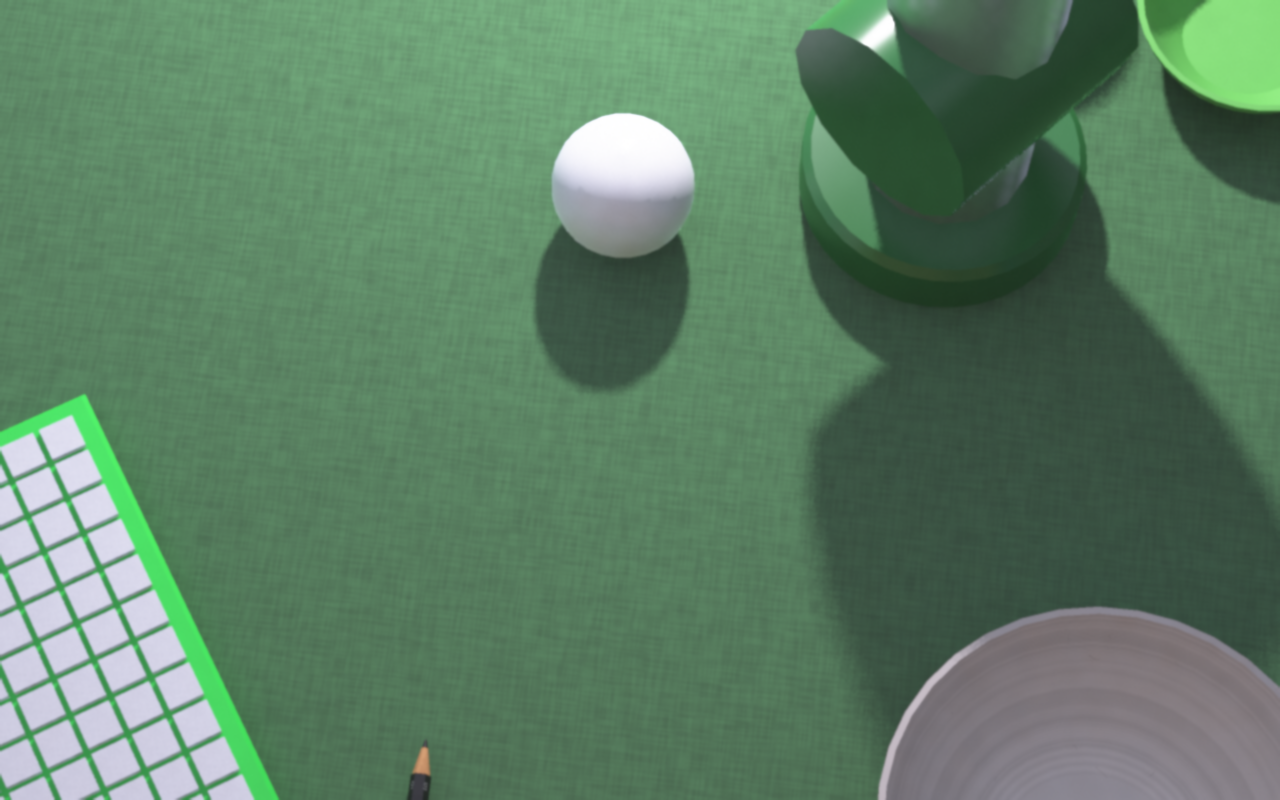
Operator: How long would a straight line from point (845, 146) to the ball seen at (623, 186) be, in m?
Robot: 0.10 metres
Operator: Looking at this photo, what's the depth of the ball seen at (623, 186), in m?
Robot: 1.26 metres
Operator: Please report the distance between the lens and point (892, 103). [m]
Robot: 1.18 metres
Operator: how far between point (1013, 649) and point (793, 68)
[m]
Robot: 0.33 metres
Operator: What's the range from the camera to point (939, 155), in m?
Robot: 1.18 metres
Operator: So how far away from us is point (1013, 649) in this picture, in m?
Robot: 1.19 metres
